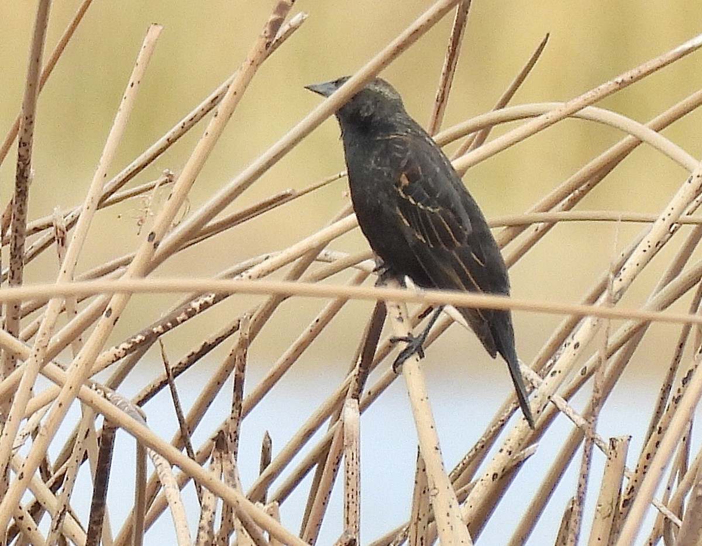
Quick one: depth of the bird near 421,213 (metres)? -> 0.704 m
Tell me the distance from the camera to the broken reed stem near 502,101. Use metres. -> 0.638 m
Which is the more faraway one, the surface at 357,141 or the surface at 302,268? -> The surface at 357,141
